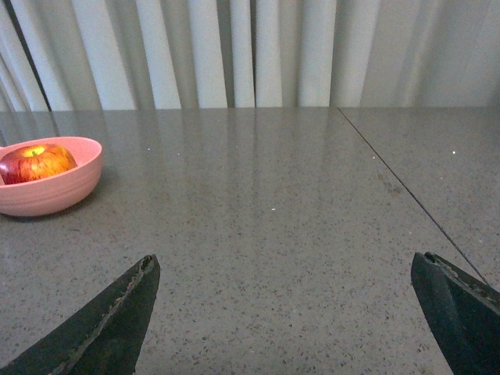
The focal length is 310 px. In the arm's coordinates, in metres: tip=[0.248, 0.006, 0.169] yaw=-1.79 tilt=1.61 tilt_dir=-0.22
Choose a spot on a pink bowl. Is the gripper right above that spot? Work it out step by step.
Pink bowl: at (51, 194)
Spot straight below the gripper: below the image
Offset right in the image ~ -0.209 m
Offset up in the image ~ 0.189 m
Image right, in the arm's axes = (cos(yaw), sin(yaw)) = (cos(-1.79), sin(-1.79)) = (-0.217, -0.976)
Image up, in the arm's axes = (-sin(yaw), cos(yaw)) = (0.976, -0.217)
Move = offset right * image right + offset up * image up = -0.209 * (-0.217, -0.976) + 0.189 * (0.976, -0.217) = (0.230, 0.163) m
New position = tip + move = (0.248, 0.006) + (0.230, 0.163) = (0.478, 0.169) m
Distance to move = sqrt(0.230**2 + 0.163**2) = 0.282 m
Lined up (within 0.02 m)? 0.282 >= 0.02, so no
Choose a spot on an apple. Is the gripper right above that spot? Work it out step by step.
Apple: at (30, 163)
Spot straight below the gripper: below the image
Offset right in the image ~ -0.240 m
Offset up in the image ~ 0.216 m
Image right, in the arm's axes = (cos(yaw), sin(yaw)) = (cos(-1.79), sin(-1.79)) = (-0.217, -0.976)
Image up, in the arm's axes = (-sin(yaw), cos(yaw)) = (0.976, -0.217)
Move = offset right * image right + offset up * image up = -0.240 * (-0.217, -0.976) + 0.216 * (0.976, -0.217) = (0.263, 0.187) m
New position = tip + move = (0.248, 0.006) + (0.263, 0.187) = (0.511, 0.193) m
Distance to move = sqrt(0.263**2 + 0.187**2) = 0.323 m
Lined up (within 0.02 m)? 0.323 >= 0.02, so no
